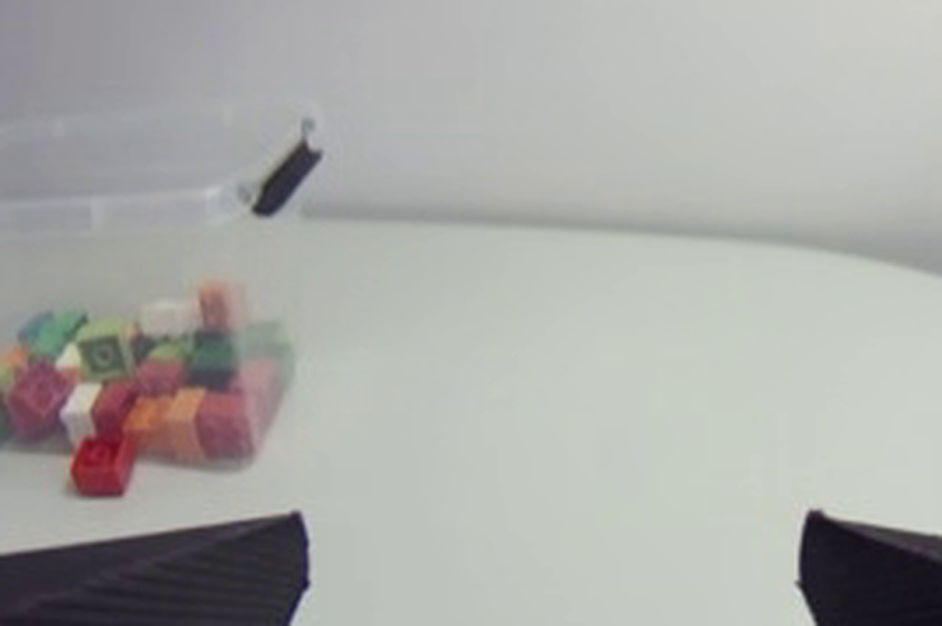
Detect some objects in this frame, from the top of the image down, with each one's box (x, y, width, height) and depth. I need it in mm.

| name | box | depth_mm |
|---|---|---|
| small colored cube | [196, 280, 49, 52] | 389 |
| small colored cube | [137, 297, 63, 42] | 389 |
| small colored cube | [74, 322, 59, 59] | 397 |
| small colored cube | [186, 332, 52, 56] | 405 |
| small colored cube | [133, 357, 53, 42] | 410 |
| small colored cube | [4, 364, 70, 77] | 417 |
| small colored cube | [91, 378, 49, 59] | 422 |
| small colored cube | [161, 388, 46, 74] | 431 |
| small colored cube | [196, 392, 63, 70] | 430 |
| small colored cube | [70, 437, 63, 60] | 404 |

